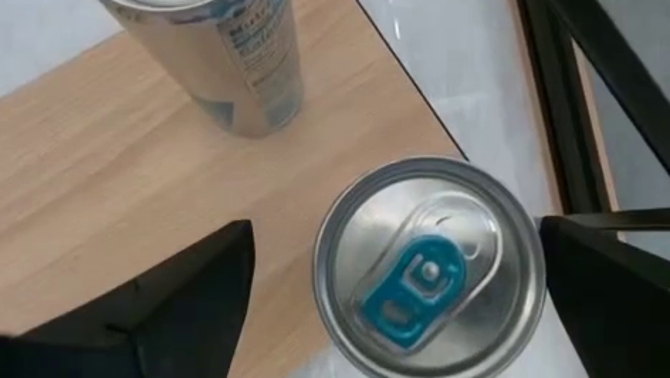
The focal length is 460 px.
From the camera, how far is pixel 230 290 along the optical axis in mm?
93

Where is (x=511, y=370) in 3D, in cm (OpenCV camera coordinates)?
(10.4, 10.6, 27.0)

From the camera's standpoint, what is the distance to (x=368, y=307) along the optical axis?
0.100 meters

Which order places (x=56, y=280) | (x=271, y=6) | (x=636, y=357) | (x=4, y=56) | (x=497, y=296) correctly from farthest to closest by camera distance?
1. (x=4, y=56)
2. (x=56, y=280)
3. (x=271, y=6)
4. (x=497, y=296)
5. (x=636, y=357)

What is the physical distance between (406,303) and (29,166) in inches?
8.55

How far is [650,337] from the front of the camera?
0.230 feet

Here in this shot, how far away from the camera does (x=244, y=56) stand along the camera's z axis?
0.461 feet

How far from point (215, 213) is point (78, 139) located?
79 mm

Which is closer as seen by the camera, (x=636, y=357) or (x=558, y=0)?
(x=636, y=357)

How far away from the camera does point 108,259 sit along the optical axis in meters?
0.229

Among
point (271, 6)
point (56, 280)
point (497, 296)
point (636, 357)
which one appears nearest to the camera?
point (636, 357)

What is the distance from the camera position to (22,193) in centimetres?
23.1

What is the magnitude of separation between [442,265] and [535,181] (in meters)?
0.212

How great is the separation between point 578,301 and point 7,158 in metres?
0.257

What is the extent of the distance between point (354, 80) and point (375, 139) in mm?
34

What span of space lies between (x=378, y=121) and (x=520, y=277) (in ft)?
0.499

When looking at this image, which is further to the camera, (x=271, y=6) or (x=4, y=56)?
(x=4, y=56)

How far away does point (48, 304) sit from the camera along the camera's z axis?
0.226m

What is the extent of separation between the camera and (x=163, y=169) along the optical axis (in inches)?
9.23

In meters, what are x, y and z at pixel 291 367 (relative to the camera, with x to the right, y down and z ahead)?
(-0.020, 0.085, 0.226)

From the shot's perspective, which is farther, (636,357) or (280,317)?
(280,317)

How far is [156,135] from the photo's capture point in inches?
9.29

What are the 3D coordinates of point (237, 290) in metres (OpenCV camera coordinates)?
(-0.020, 0.021, 0.096)
